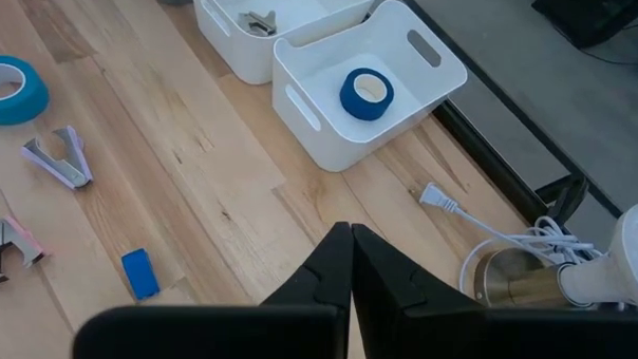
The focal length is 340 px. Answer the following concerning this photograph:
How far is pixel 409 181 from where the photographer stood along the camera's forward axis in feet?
1.33

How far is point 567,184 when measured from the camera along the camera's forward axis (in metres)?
0.43

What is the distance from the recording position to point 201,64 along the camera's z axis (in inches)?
15.75

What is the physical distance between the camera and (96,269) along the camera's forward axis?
286 mm

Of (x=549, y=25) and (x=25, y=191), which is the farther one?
(x=549, y=25)

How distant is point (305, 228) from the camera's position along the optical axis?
34.8cm

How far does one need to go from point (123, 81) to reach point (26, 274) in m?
0.20

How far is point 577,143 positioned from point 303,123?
2007 millimetres

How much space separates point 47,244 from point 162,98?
17.4 centimetres

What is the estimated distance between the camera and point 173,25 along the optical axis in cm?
41.3

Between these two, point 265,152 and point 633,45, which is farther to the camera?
point 633,45

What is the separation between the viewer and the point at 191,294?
297mm

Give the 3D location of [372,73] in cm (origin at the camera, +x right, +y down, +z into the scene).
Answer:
(6.6, -13.0, 42.1)

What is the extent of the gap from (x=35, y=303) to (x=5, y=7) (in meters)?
0.32

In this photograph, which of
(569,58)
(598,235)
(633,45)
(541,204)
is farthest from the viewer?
(633,45)

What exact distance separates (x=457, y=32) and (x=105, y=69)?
203.3 centimetres

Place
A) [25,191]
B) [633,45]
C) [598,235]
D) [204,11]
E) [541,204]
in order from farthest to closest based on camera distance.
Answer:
1. [633,45]
2. [598,235]
3. [541,204]
4. [204,11]
5. [25,191]

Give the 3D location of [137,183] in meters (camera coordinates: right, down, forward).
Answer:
(-0.171, 0.003, 0.325)

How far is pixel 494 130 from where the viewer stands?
167.5 centimetres

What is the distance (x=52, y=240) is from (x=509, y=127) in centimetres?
188.1

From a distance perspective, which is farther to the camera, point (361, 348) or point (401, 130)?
point (401, 130)

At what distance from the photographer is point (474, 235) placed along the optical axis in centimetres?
39.5

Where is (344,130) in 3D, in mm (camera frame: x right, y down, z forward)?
(31, -58, 407)
